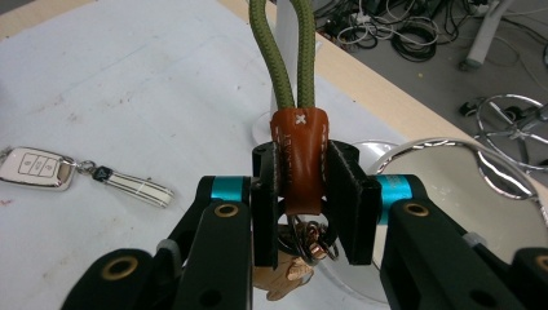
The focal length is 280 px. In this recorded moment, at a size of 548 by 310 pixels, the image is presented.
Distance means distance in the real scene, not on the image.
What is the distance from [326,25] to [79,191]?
132.9 centimetres

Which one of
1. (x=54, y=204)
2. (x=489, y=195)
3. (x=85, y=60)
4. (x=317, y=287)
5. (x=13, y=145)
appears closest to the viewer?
(x=489, y=195)

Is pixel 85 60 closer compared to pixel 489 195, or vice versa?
pixel 489 195

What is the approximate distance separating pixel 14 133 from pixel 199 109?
0.205 metres

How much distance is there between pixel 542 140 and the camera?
98.8 centimetres

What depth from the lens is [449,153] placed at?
208mm

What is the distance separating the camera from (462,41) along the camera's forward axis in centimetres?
135.4

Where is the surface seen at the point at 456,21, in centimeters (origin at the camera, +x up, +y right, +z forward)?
(68.2, 93.6, 142.4)

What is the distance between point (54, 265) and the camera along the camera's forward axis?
25.4 centimetres

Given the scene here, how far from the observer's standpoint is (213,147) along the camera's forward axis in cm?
31.7

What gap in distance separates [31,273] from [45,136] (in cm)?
14.7

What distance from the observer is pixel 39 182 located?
10.72 inches

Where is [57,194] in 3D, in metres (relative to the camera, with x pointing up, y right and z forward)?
(-0.041, -0.220, 0.284)

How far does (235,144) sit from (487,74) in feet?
4.686

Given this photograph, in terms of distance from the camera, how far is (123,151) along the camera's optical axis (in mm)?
309

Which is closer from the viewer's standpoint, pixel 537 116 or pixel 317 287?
pixel 317 287

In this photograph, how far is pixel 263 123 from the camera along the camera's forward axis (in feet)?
1.049

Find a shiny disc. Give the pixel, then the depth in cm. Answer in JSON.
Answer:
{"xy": [445, 187], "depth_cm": 22.2}
